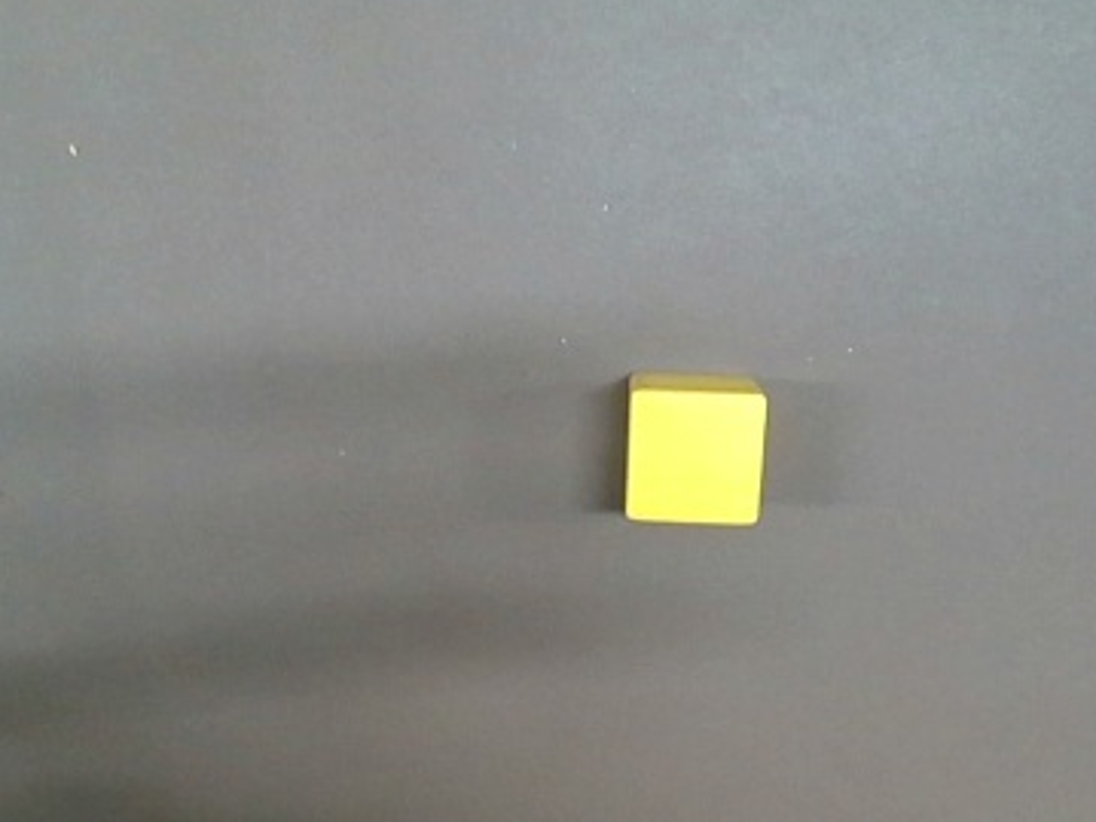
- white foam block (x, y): White foam block not visible.
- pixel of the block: (697, 453)
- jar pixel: Not in view.
